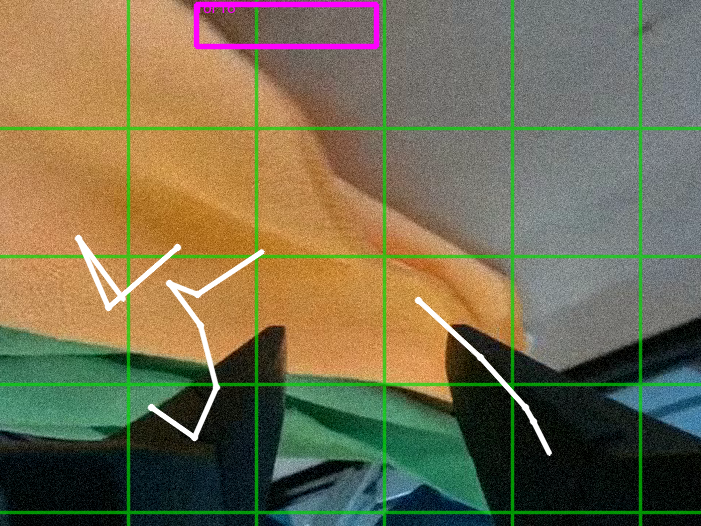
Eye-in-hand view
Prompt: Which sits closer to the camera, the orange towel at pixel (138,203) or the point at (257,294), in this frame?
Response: That's the orange towel at pixel (138,203).

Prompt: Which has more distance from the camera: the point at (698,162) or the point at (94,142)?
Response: The point at (698,162) is more distant.

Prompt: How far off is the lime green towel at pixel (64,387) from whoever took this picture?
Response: Looks like 7.7 inches.

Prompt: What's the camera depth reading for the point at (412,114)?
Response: That's 6.0 inches.

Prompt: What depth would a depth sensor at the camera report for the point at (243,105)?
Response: Its depth is about 4.9 inches.

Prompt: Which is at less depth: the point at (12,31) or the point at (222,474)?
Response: That's the point at (222,474).

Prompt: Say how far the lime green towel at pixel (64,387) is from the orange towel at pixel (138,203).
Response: Estimated: 4.1 inches.

